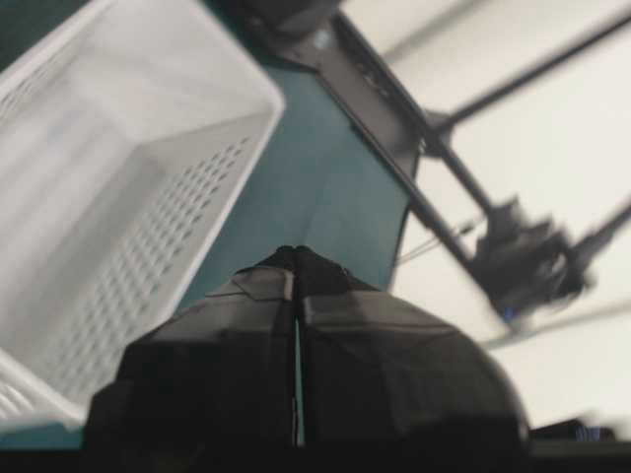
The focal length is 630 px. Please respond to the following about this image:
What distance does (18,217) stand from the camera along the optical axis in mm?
415

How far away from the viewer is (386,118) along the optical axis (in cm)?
87.5

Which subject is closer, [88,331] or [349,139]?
[88,331]

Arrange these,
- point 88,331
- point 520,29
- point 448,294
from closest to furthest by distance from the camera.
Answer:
point 88,331 < point 520,29 < point 448,294

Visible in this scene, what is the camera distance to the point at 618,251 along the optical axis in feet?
5.05

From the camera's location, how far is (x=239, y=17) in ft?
2.20

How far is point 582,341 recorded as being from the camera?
172.4cm

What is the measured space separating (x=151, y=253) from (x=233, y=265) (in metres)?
0.15

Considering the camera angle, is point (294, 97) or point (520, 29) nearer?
point (294, 97)

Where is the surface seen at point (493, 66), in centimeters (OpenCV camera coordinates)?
(39.7, -34.8, 131.3)

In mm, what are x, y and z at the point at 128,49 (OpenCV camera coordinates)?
(-131, -137, 467)

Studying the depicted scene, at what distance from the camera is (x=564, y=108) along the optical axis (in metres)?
1.30

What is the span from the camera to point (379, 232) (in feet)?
2.49

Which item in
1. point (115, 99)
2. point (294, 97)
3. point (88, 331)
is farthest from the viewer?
point (294, 97)

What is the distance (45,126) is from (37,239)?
0.09 meters

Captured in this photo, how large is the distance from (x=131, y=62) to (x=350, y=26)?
46.6 cm

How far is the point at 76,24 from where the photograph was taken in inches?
14.53

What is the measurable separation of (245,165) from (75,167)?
137mm

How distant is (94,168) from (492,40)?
103.4 cm

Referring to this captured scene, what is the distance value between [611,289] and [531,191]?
0.41m

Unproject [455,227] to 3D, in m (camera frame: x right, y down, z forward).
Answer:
(0.237, -0.008, 0.981)

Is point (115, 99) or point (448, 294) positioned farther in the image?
point (448, 294)

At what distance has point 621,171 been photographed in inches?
52.03
